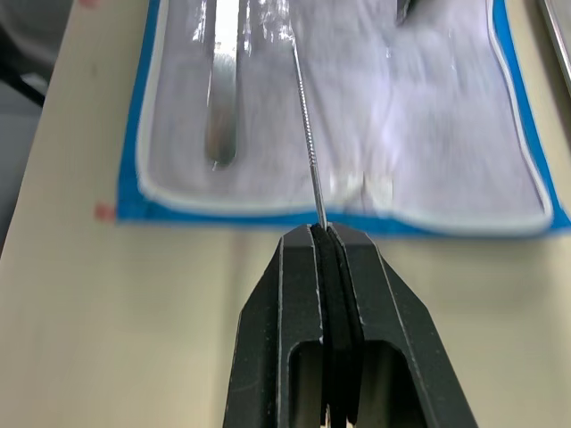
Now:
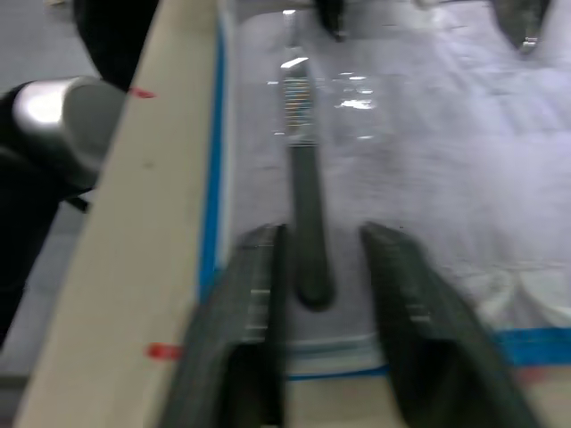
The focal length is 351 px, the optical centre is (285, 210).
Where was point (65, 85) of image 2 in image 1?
out of view
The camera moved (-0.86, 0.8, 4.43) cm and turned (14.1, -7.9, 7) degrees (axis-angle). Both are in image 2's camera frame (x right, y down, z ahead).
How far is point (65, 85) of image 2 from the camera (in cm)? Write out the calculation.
Match in image 1: out of view, so can't triangulate
Depth ≈ 26.1 cm
